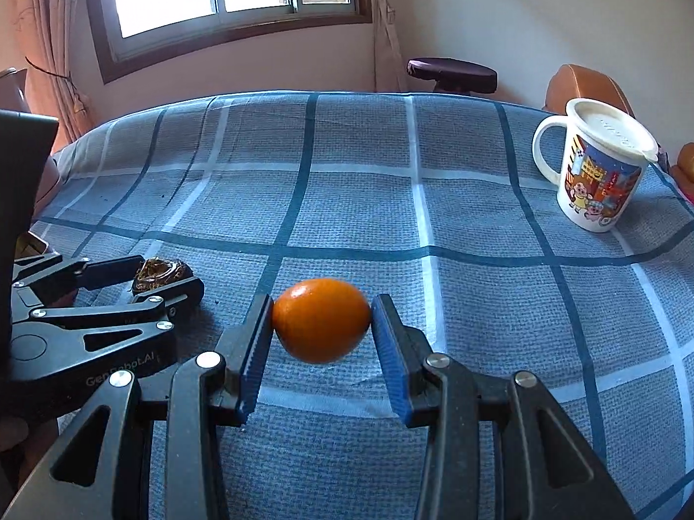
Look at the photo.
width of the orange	3.6 centimetres.
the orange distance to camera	10.4 centimetres.
